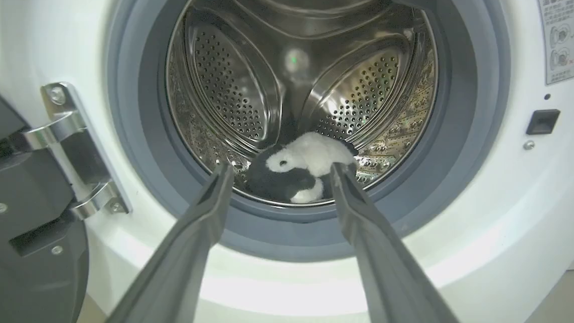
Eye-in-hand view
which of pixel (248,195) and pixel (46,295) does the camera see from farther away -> pixel (248,195)
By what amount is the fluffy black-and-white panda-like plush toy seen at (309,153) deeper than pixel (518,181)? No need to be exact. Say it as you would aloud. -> two hundred thirty millimetres
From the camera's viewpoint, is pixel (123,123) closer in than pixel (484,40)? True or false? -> false
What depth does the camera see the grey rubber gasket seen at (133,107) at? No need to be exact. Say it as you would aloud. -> two hundred eight millimetres
